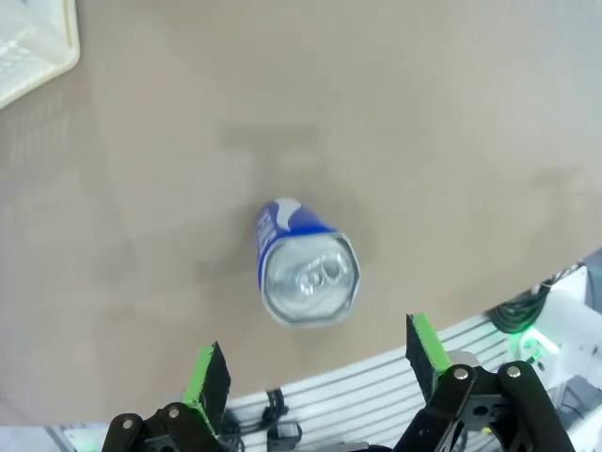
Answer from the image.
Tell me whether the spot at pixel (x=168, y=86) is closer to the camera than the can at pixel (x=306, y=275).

nope

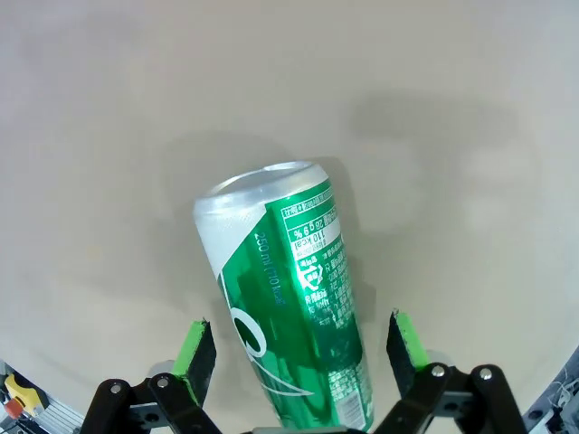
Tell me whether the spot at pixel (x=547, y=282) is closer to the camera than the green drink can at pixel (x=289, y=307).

nope

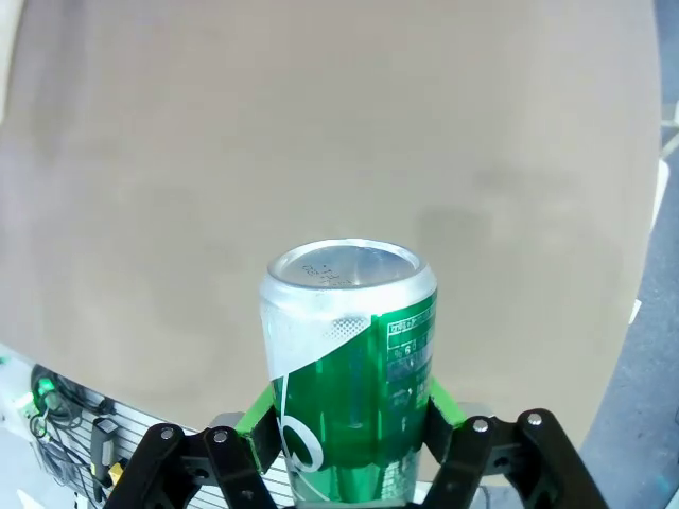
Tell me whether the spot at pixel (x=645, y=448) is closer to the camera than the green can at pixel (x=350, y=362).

nope

